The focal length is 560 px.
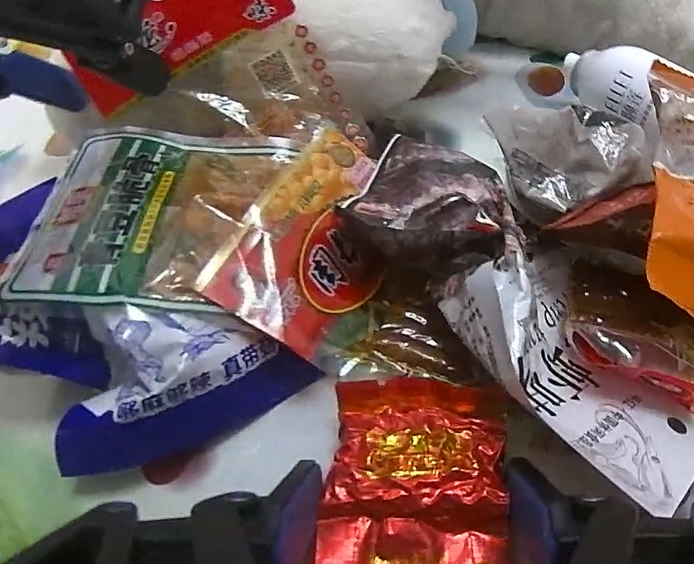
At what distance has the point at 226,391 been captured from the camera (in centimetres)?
18.0

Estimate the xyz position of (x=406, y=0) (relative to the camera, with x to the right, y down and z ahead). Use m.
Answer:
(0.027, -0.147, 0.264)

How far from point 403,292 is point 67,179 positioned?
15.0 cm

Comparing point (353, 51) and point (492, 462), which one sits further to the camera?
point (353, 51)

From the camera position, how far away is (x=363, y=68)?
25.8cm

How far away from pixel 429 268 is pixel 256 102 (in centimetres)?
11.9

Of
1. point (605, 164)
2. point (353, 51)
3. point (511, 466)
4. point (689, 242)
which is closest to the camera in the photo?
point (511, 466)

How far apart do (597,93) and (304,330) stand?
0.712 feet

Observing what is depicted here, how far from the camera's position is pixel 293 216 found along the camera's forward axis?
0.20 meters

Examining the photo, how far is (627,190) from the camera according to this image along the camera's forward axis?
19.2cm

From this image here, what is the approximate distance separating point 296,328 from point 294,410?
0.03m

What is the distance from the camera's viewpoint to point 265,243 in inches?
7.71

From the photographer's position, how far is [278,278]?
0.19 m

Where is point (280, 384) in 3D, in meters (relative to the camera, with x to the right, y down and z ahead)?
(-0.023, 0.035, 0.191)

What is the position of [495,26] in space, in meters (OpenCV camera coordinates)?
(0.109, -0.201, 0.392)

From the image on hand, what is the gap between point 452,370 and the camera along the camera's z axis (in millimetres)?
183

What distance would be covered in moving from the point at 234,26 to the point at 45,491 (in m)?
0.21

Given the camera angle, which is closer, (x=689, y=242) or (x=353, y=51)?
(x=689, y=242)

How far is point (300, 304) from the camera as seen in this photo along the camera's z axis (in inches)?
7.41

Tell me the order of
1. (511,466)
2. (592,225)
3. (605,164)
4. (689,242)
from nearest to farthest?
(511,466), (689,242), (592,225), (605,164)

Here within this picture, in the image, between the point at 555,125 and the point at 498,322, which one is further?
the point at 555,125

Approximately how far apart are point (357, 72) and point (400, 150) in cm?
5.2

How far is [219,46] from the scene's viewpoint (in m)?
0.24
